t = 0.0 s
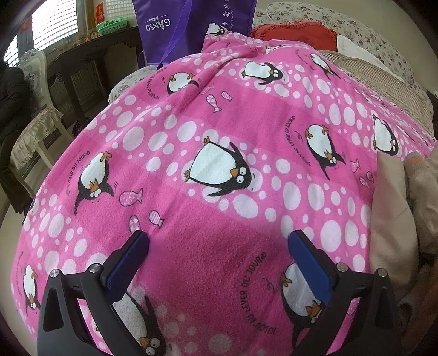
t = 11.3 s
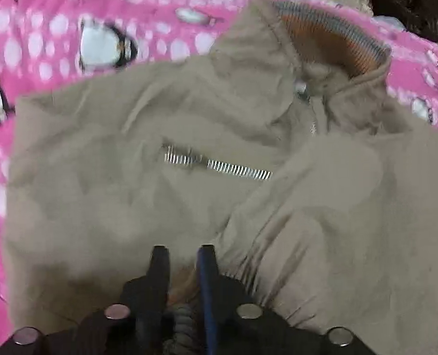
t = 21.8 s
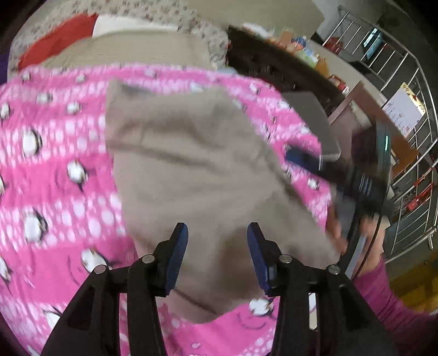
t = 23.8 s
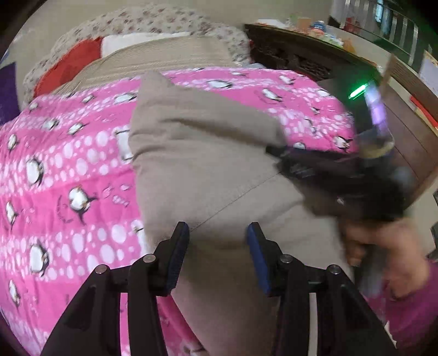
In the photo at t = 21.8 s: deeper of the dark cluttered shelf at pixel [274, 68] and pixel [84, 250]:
the dark cluttered shelf at pixel [274, 68]
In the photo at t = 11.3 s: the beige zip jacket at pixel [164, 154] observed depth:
18.9 cm
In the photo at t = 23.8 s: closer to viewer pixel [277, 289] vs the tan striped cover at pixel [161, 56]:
pixel [277, 289]
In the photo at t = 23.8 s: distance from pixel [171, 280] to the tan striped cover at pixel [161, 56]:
68.1 cm
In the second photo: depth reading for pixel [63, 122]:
16.9 cm
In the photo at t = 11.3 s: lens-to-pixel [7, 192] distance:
13.6 cm
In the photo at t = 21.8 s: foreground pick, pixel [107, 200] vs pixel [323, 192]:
pixel [107, 200]
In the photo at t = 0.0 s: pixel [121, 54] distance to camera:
115.6 cm
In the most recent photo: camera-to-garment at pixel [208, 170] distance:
15.0 cm
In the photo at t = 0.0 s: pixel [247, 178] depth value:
13.1 cm
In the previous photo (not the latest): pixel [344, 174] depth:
13.4 cm
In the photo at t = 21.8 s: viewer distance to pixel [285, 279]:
6.5 cm
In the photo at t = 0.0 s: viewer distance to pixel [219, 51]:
18.9 cm
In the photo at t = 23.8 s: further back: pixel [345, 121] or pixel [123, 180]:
pixel [345, 121]
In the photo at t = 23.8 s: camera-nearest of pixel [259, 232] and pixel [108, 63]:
pixel [259, 232]
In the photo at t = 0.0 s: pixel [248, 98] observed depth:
16.7 cm
